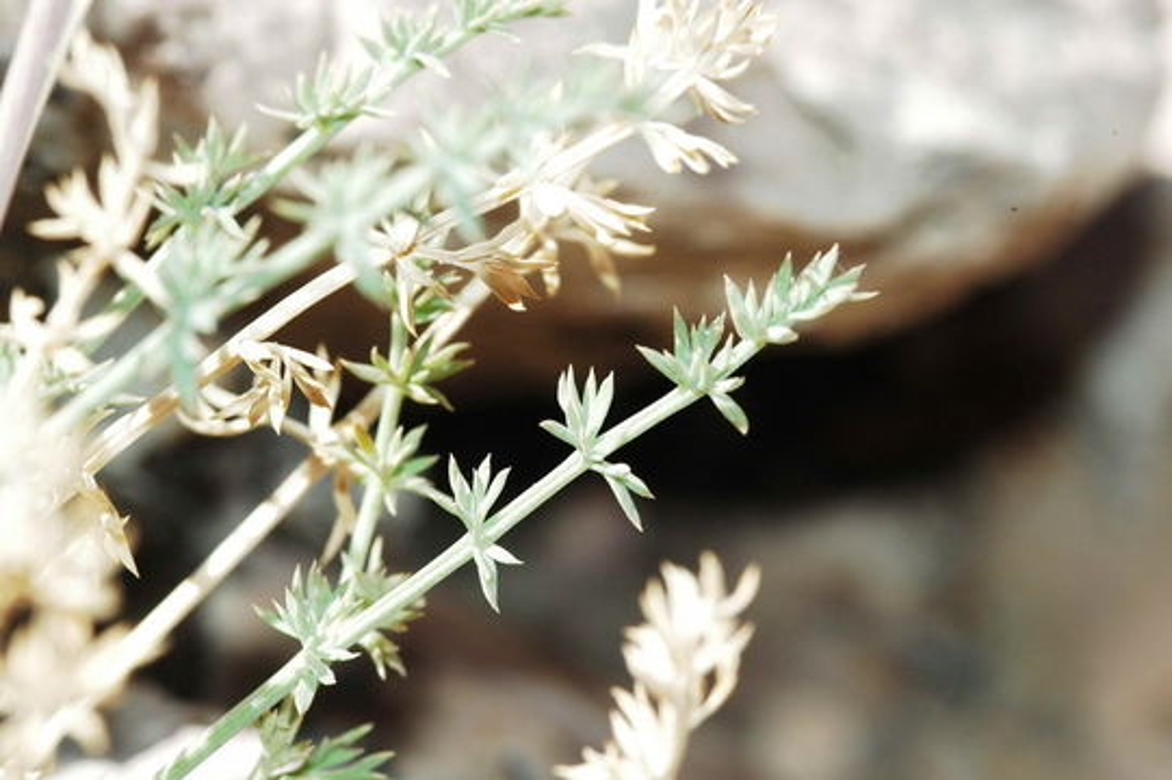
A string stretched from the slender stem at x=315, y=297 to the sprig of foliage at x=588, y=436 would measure 2.8 cm.
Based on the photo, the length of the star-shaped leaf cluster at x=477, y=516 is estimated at 1.5 cm.
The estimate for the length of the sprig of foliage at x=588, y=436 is 1.6 cm.
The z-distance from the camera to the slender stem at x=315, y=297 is 18.9 cm.
